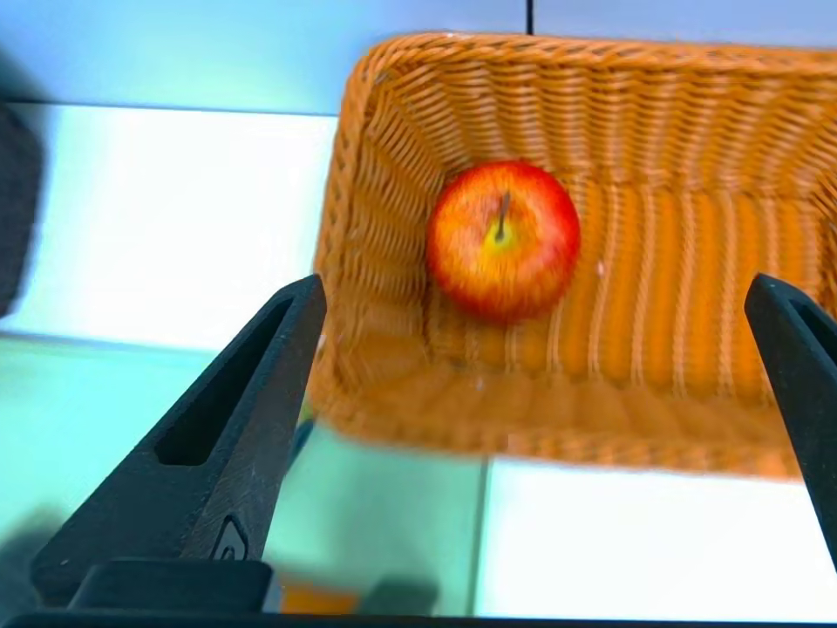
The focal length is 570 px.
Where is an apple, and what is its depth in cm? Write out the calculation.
Position in the image: (505, 228)
Endpoints: (503, 161), (503, 323)
Span in pixels = 323 − 161 = 162 px
Physical span ≈ 7.6 cm
Distance from the camera = focal length × physical span / span in pixels = 570 × 7.6 / 162 = 26.7 cm
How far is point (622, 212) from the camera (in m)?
0.335
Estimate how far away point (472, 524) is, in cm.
31.7
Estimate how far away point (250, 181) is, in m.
0.371
